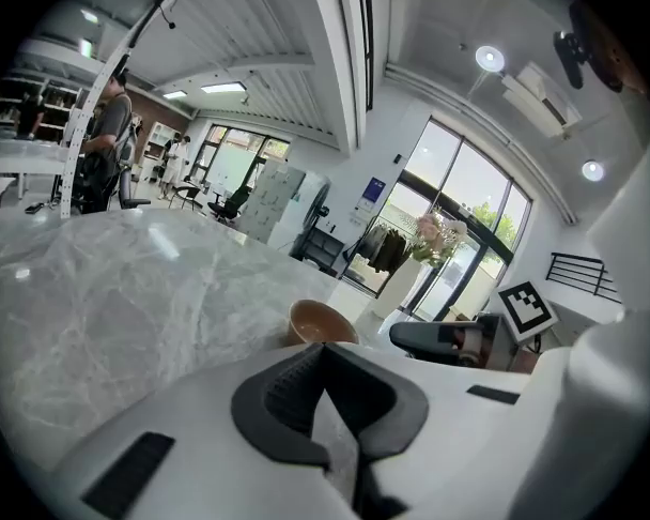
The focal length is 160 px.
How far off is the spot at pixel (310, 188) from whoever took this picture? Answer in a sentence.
The depth is 3.04m.

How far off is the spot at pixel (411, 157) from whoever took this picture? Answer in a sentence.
The depth is 3.07m.

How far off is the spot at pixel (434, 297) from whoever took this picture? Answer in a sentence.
The depth is 3.41m.

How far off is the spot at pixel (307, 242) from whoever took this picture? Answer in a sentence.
The depth is 3.35m.

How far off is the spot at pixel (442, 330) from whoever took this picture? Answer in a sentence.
The depth is 0.15m.

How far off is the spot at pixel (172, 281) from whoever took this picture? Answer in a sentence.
The depth is 0.20m.

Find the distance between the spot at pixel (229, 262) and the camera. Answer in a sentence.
It's roughly 0.34m from the lens.

